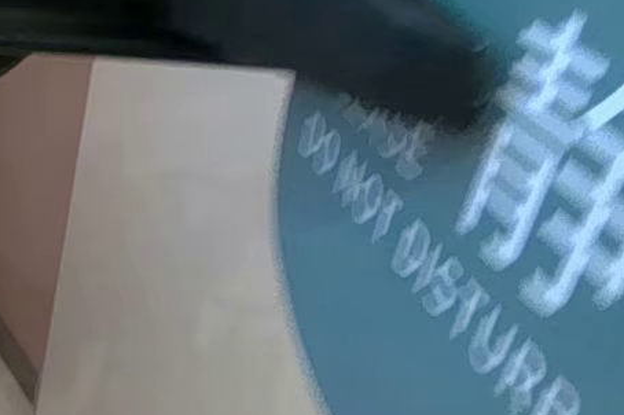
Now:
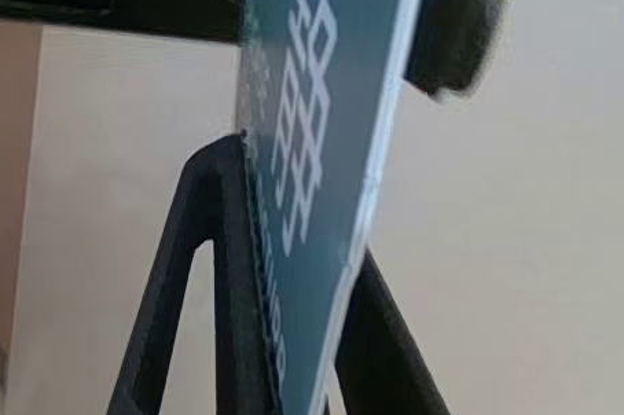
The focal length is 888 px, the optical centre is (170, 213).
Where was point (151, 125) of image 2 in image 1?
[198, 154]
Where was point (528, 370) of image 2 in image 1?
hidden
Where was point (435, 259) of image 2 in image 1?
hidden
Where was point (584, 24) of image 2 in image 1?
out of view
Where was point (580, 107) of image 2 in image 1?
out of view
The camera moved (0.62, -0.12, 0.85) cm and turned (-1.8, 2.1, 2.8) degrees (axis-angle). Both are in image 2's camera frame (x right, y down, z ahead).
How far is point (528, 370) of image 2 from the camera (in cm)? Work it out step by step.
Same point in image 1: hidden, so can't triangulate
Depth by eye ≈ 41.8 cm
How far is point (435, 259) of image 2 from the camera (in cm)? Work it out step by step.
Same point in image 1: hidden, so can't triangulate
Depth by eye ≈ 43.5 cm
